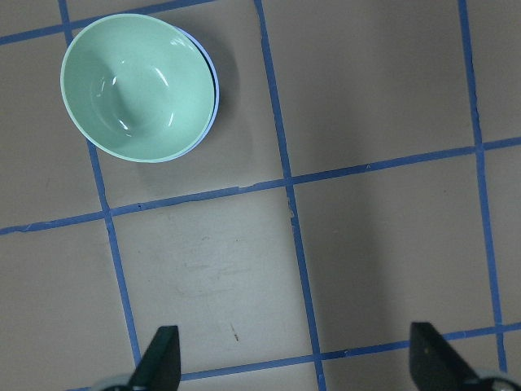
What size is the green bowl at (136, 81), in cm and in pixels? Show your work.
Physical size ~ 16.0 cm
Opposite edges: (66, 52), (210, 124)
Size in pixels = sqrt((210 - 66)**2 + (124 - 52)**2) = 161 px
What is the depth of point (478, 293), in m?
0.489
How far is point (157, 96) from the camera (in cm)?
46.9
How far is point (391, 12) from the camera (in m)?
0.458
